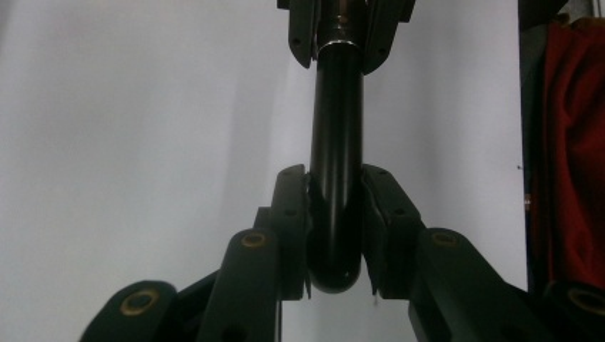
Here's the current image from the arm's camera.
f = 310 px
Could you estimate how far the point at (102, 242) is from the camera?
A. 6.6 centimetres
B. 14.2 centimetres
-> B. 14.2 centimetres
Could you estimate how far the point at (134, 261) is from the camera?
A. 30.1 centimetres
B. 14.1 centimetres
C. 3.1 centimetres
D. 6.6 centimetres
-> B. 14.1 centimetres
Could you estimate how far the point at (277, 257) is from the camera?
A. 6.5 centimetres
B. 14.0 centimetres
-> A. 6.5 centimetres
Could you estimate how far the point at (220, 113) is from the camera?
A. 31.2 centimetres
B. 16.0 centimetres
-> B. 16.0 centimetres
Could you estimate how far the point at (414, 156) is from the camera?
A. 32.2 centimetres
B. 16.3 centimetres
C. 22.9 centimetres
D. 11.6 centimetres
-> B. 16.3 centimetres
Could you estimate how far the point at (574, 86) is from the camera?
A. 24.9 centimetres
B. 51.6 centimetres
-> A. 24.9 centimetres
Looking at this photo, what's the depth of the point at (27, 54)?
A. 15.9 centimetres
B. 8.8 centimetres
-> A. 15.9 centimetres
